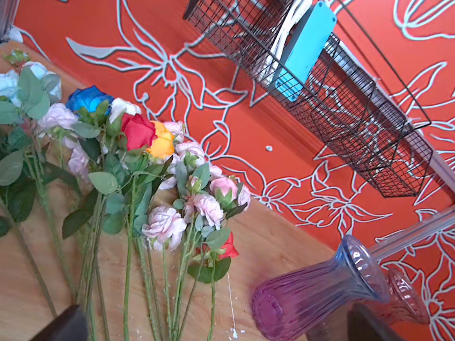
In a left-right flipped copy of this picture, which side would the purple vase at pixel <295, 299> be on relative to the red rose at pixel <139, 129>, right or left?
Left.
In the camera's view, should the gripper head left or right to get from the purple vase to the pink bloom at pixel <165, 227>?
Left.
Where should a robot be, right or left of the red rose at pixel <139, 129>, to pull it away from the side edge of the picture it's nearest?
Right.
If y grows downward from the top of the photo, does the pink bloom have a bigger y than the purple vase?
No.
